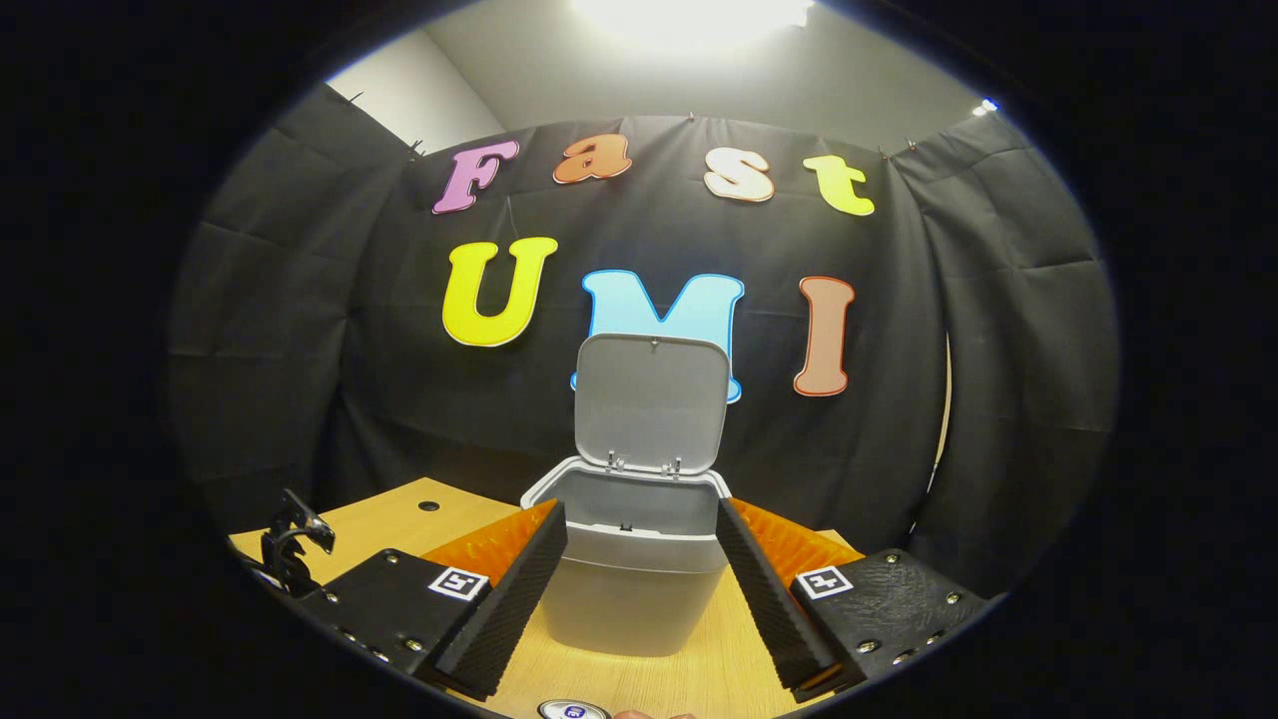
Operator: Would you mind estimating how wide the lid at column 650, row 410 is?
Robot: About 19.4 cm.
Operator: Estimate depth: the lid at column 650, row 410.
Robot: About 40.3 cm.
